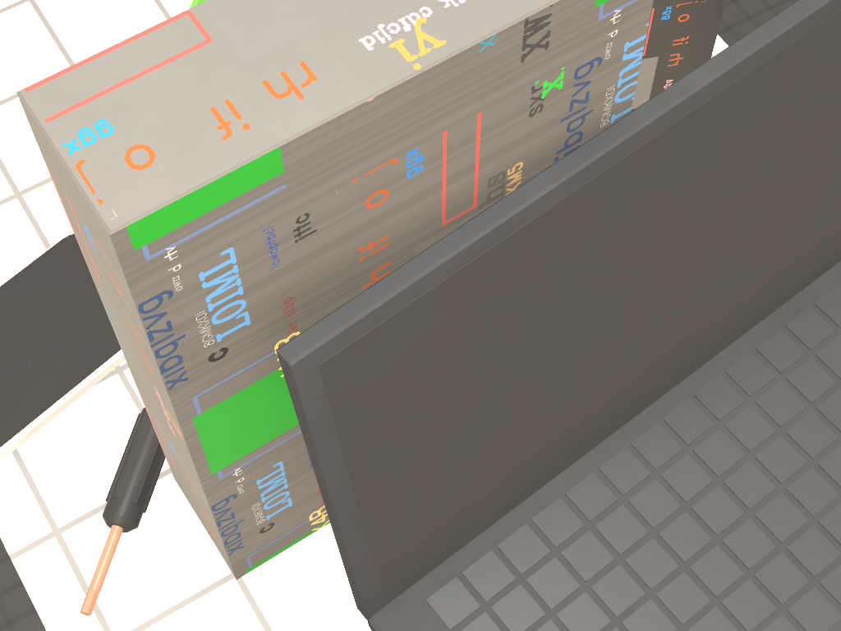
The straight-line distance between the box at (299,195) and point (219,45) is 0.047 meters.
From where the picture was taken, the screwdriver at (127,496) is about 0.598 meters away.
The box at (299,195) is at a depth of 0.397 meters.
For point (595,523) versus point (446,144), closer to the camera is point (446,144).
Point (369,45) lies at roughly 0.389 meters from the camera.
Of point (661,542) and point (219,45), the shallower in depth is point (219,45).
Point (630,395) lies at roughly 0.601 meters from the camera.
